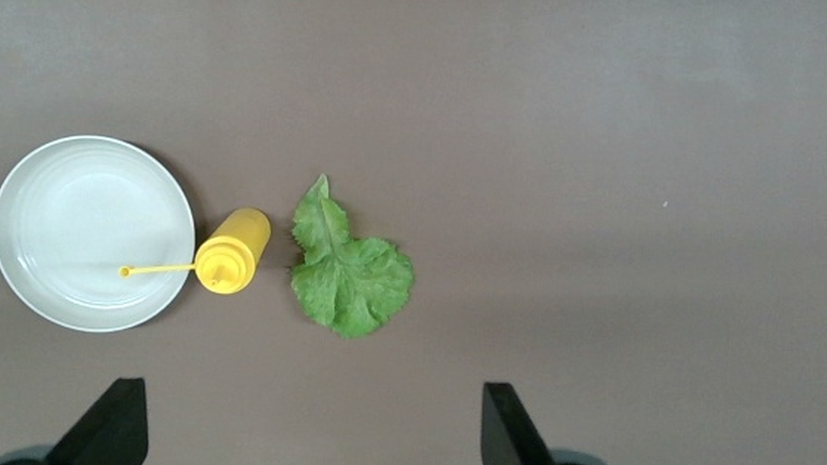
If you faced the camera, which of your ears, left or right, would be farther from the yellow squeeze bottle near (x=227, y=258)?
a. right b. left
b
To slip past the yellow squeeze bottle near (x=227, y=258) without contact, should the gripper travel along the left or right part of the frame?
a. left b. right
b
